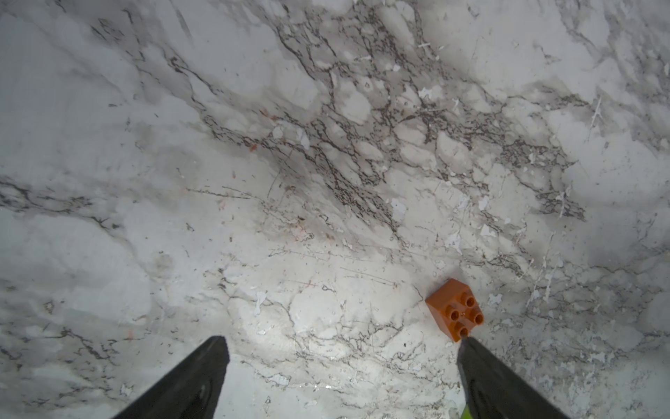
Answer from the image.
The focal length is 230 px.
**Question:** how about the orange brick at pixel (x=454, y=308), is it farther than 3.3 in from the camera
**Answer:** Yes

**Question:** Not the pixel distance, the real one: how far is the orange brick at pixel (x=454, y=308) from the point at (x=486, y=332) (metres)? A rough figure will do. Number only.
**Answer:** 0.07

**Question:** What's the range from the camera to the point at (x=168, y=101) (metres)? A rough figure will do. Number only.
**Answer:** 0.15

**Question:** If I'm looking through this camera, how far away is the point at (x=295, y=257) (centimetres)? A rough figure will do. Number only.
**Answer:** 17

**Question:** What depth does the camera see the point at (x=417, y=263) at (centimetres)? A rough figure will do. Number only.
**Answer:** 20

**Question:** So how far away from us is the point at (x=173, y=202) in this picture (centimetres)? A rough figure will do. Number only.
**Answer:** 15

